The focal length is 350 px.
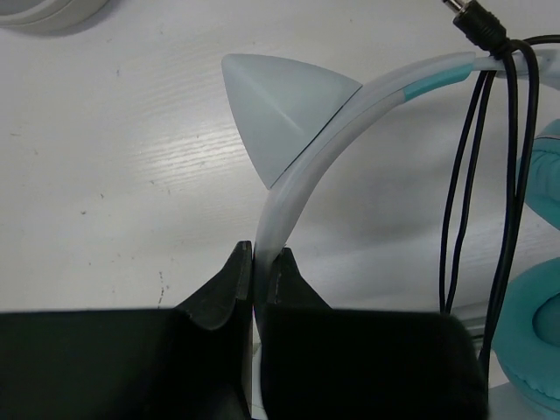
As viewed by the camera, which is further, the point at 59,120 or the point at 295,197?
the point at 59,120

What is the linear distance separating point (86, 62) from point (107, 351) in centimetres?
33.2

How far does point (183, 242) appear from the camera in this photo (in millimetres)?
316

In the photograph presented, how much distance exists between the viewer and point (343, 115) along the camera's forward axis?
110 mm

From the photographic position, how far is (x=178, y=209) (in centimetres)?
31.0

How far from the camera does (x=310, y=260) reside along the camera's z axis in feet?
1.01

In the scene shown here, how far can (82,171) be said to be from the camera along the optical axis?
0.31 meters

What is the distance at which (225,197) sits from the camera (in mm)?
304

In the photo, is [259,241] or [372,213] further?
[372,213]

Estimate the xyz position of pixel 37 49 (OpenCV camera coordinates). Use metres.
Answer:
(-0.209, -0.141, 0.293)

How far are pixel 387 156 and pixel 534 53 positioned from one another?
0.569 feet

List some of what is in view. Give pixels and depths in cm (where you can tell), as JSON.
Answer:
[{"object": "pointed cat ear", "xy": [282, 113], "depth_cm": 11.5}, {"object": "thin black cable", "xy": [472, 175]}]

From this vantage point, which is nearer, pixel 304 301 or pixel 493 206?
pixel 304 301

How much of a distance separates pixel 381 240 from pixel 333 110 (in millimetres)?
207

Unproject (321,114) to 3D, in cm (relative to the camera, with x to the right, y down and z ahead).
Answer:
(1.4, -3.2, 11.2)

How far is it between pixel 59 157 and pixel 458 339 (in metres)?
0.36

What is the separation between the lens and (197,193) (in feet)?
1.00

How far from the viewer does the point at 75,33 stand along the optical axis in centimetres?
28.7
